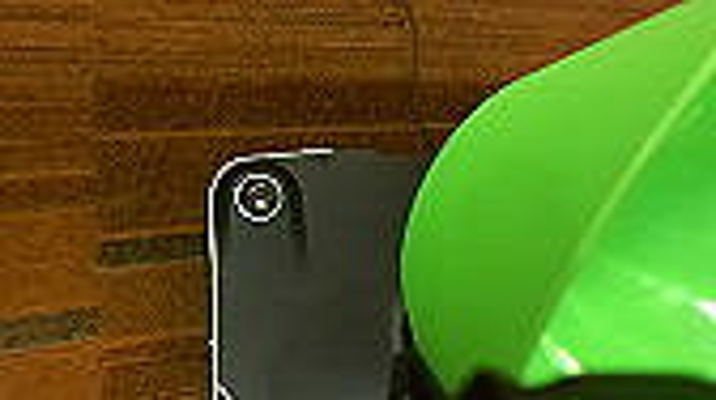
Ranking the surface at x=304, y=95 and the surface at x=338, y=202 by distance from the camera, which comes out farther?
The surface at x=304, y=95

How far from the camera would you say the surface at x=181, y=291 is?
About 66.5 centimeters

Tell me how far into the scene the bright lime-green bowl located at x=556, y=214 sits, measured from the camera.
About 7.9 centimeters

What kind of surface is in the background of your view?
A brown wood-patterned surface.

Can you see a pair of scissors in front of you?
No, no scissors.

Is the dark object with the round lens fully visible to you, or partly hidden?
Partly hidden.

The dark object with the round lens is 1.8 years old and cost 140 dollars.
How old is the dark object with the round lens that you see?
1.8 years old.

